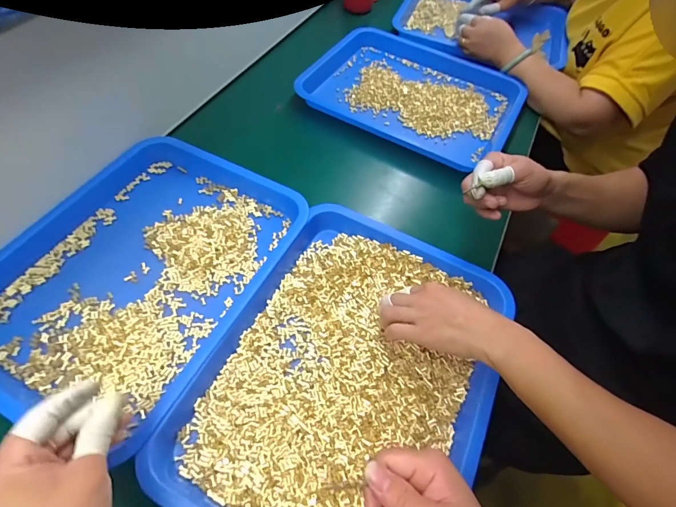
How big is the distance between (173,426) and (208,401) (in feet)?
0.13

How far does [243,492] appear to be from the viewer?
350 millimetres

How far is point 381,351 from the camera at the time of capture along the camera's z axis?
1.434 feet

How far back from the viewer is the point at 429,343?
1.236 feet

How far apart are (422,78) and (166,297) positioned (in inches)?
25.64

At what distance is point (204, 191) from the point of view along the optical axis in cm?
55.0

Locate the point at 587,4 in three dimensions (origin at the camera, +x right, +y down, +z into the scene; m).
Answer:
(0.506, -0.505, 0.741)

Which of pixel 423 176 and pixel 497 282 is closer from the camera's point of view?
pixel 497 282

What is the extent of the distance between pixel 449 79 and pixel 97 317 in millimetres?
751

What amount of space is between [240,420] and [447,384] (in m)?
0.23

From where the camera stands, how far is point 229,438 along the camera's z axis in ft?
1.23

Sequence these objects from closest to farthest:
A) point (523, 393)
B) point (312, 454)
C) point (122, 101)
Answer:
point (523, 393)
point (312, 454)
point (122, 101)

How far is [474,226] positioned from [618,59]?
1.194ft

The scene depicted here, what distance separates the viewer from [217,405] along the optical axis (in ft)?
1.29

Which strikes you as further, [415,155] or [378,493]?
[415,155]

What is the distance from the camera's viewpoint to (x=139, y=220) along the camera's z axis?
51.4 centimetres

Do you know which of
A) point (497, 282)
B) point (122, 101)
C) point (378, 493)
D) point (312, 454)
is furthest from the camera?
point (122, 101)

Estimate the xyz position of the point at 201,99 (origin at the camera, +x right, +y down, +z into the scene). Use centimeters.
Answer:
(-24.6, -27.7, 65.7)

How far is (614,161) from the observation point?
801mm

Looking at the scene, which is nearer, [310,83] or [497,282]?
[497,282]

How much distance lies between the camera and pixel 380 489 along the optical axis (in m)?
0.28

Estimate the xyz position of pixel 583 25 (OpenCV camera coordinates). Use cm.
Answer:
(49.4, -45.8, 73.5)

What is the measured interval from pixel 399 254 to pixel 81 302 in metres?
0.40
